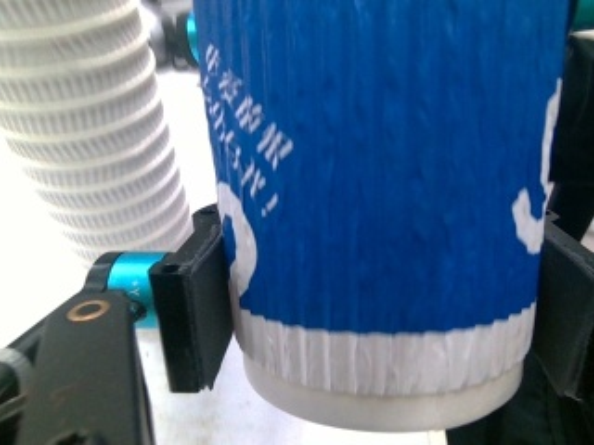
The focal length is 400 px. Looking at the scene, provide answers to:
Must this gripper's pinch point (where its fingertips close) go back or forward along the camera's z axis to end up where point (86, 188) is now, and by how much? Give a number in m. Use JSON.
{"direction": "forward", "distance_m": 0.094}

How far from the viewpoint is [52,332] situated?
66 mm

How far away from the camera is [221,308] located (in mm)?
87

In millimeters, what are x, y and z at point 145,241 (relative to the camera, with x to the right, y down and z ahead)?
(-87, 11, 242)

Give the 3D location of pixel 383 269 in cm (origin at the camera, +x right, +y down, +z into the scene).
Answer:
(1.4, 0.8, 6.6)

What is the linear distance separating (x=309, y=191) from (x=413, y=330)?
30 millimetres

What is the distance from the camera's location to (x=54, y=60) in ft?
0.542

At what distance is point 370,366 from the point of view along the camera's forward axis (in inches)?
2.80

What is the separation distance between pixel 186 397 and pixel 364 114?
27.3 centimetres

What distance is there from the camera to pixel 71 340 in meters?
0.064

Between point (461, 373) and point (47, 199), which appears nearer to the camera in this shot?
point (461, 373)

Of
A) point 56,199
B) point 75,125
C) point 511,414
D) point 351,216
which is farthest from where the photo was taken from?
point 511,414

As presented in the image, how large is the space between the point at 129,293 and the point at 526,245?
7.6 cm

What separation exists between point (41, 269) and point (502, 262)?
1.265 feet

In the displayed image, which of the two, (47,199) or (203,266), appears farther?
(47,199)

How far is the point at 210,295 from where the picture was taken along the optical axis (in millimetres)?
82

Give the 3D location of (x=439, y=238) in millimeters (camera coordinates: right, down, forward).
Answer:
(23, 3, 64)

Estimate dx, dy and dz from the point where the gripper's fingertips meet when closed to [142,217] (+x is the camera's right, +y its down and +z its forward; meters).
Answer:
(-0.105, -0.010, 0.119)

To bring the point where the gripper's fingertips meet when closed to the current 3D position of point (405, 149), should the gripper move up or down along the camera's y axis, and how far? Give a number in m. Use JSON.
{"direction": "up", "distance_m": 0.019}

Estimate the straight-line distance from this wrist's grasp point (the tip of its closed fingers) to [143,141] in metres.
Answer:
0.144

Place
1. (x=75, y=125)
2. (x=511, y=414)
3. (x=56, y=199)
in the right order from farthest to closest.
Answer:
(x=511, y=414)
(x=56, y=199)
(x=75, y=125)

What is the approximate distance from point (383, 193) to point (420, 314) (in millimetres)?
22

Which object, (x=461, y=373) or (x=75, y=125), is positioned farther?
(x=75, y=125)

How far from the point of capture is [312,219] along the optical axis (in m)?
0.067

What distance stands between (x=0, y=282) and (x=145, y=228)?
197 millimetres

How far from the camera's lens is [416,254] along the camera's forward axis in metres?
0.065

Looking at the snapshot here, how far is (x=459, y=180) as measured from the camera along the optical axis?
6.2 cm
